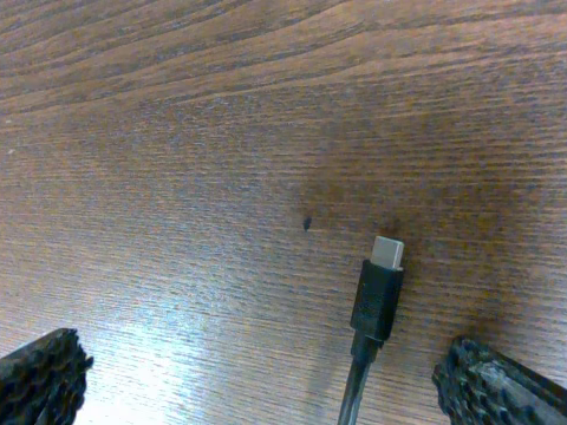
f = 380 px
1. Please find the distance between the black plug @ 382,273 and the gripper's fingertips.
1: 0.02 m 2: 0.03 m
2
